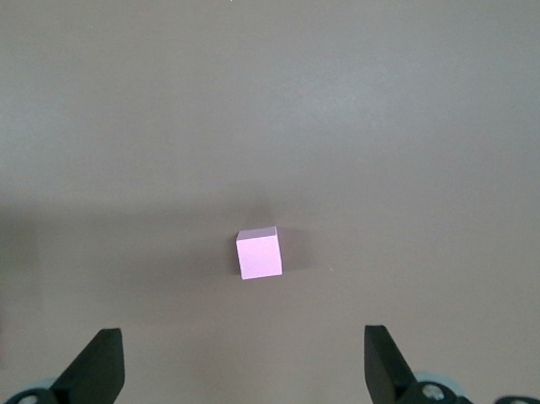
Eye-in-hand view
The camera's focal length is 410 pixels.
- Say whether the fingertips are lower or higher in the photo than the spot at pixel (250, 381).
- higher
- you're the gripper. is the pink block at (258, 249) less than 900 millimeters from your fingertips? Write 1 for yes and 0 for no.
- 1
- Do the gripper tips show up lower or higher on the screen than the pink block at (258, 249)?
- lower
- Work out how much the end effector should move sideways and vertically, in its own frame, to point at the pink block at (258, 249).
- left by 4 millimeters / down by 86 millimeters
